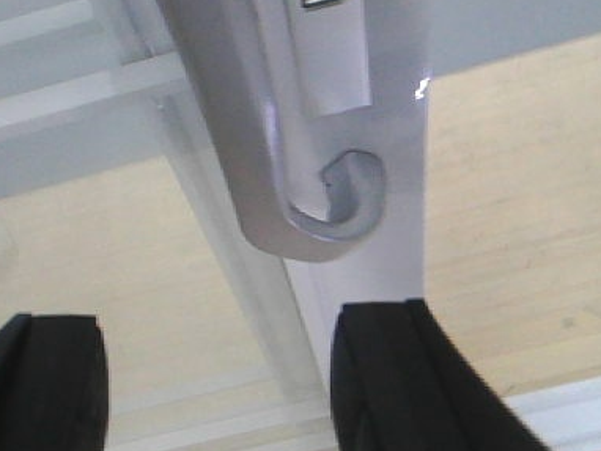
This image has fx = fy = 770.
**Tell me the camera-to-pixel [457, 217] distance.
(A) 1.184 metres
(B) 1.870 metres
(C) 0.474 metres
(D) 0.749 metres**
(A)

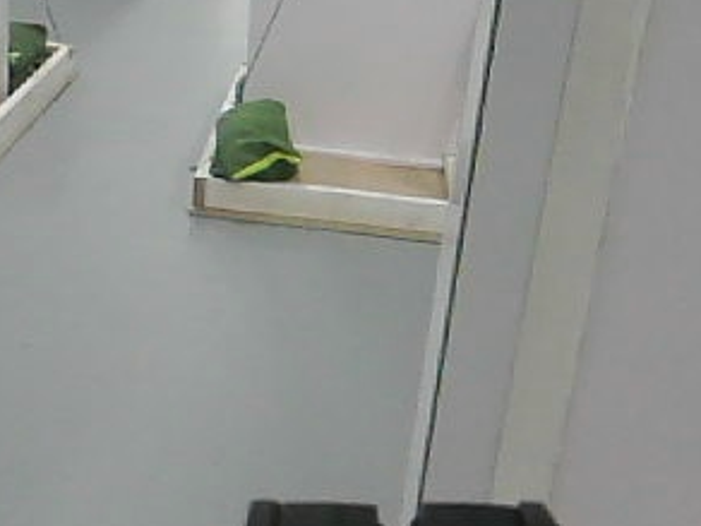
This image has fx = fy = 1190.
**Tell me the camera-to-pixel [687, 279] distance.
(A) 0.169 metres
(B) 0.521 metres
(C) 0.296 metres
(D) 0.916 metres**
(B)

